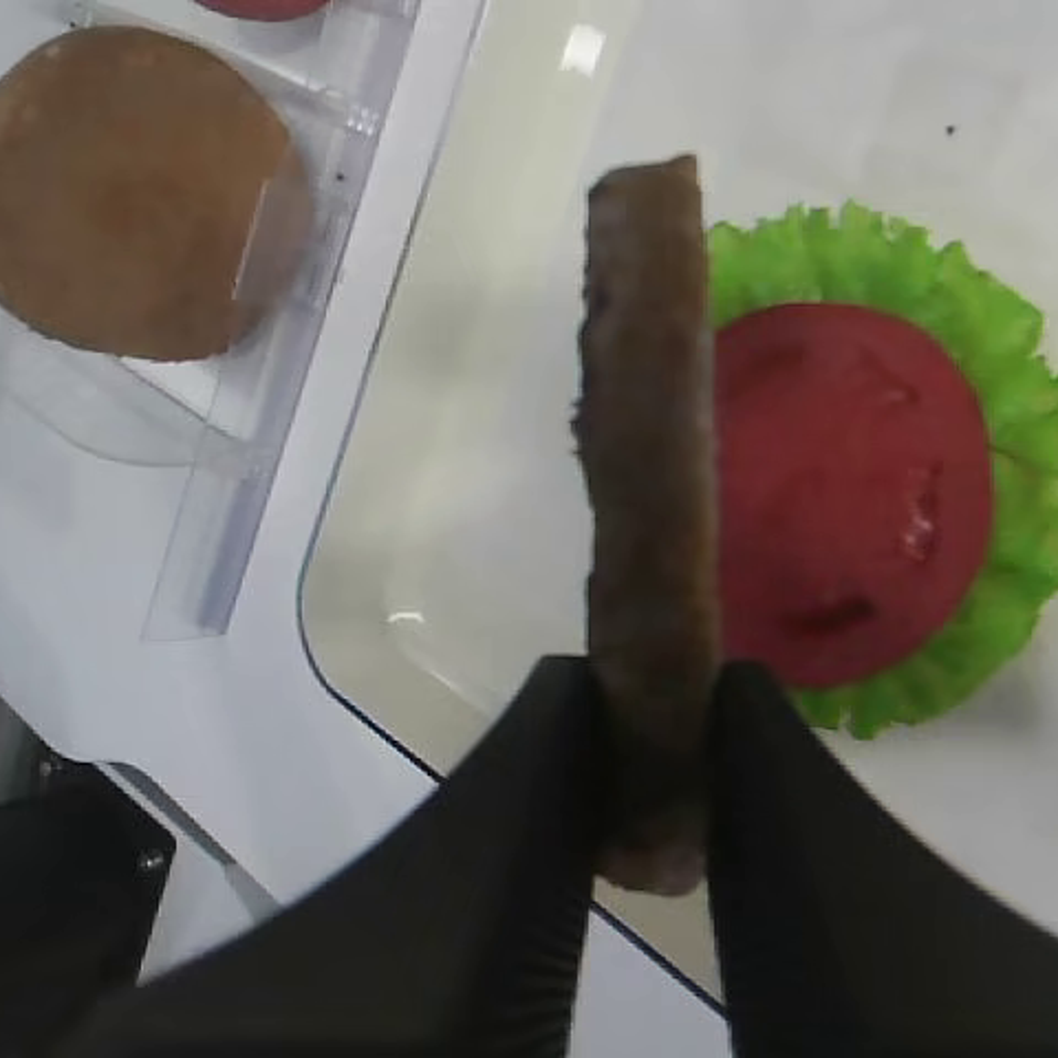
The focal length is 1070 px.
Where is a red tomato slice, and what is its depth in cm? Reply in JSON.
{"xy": [854, 441], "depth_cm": 22.3}
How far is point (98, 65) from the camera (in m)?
0.279
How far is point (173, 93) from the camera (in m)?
0.291
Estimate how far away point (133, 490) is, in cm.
39.1
